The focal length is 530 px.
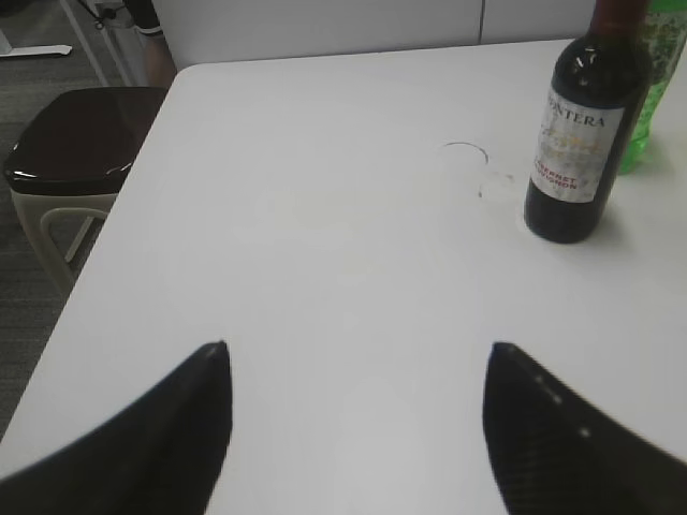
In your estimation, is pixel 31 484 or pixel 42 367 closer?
pixel 31 484

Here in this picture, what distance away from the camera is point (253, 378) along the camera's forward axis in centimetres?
37.0

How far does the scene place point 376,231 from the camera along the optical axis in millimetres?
457

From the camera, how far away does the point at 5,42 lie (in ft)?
7.715

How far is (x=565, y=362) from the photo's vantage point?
0.362 m

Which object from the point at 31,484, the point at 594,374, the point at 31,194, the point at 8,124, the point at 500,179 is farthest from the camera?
the point at 8,124

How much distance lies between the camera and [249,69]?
661 millimetres

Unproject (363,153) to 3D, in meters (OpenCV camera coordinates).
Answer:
(0.017, -0.090, 0.530)

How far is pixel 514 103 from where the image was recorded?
57.0 centimetres

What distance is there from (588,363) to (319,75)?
44.4 centimetres

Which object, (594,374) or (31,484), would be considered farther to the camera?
(594,374)

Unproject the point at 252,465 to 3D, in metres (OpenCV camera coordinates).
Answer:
(-0.058, 0.138, 0.330)

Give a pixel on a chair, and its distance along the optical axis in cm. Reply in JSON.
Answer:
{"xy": [75, 149], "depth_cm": 96.4}

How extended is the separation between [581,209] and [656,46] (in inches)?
5.46

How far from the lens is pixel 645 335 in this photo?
371 mm

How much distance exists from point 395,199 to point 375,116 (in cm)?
13.4

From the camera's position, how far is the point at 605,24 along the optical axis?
317 mm

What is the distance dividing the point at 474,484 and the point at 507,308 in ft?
0.431
